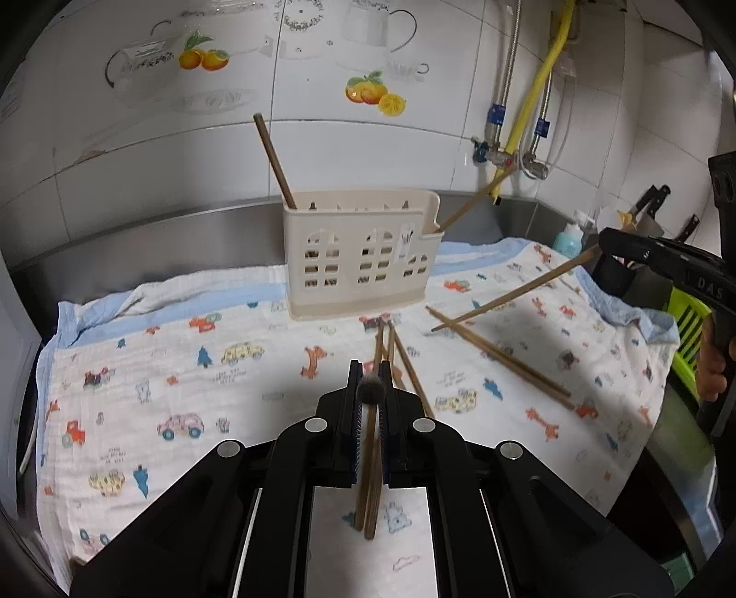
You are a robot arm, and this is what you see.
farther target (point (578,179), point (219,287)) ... Point (578,179).
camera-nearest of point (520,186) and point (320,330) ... Point (320,330).
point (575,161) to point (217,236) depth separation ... 16.8 cm.
